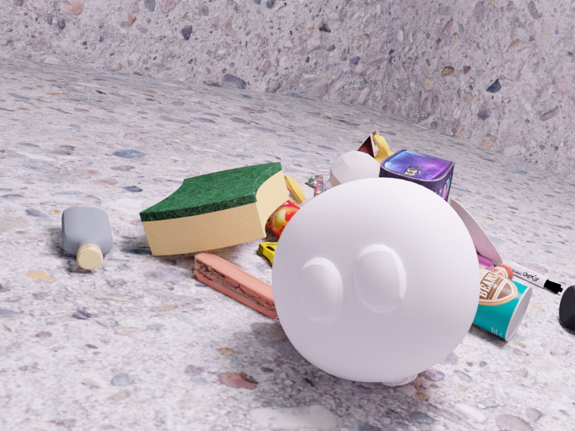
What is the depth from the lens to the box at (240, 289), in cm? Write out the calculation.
Edges: (194, 260), (274, 303)
True span across the view ≈ 13.9 cm
Apparent span = √((274 − 194)² + (303 − 260)²) = 91 px
Focal length ≈ 600 px
Depth = focal length × true span ÷ apparent span = 600 × 13.9 ÷ 91 = 91.6 cm
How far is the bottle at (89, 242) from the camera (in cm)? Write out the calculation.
Edges: (85, 206), (85, 270)
True span across the view ≈ 9.9 cm
Apparent span = 270 − 206 = 64 px
Depth = focal length × true span ÷ apparent span = 600 × 9.9 ÷ 64 = 92.8 cm
